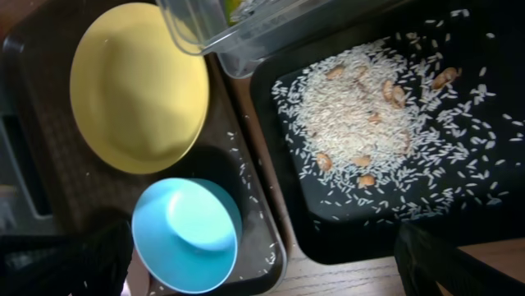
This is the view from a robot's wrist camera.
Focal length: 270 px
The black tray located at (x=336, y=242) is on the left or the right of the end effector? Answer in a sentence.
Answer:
In the photo, the black tray located at (x=336, y=242) is found to the right of the gripper.
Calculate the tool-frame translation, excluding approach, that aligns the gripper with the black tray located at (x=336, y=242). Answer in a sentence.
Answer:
The in-plane displacement from the gripper axis to the black tray located at (x=336, y=242) amounts to 74 mm right and 122 mm down.
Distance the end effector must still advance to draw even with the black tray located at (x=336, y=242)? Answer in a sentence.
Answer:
The forward offset of the black tray located at (x=336, y=242) from the gripper's fingertips along the approach axis is 127 mm.
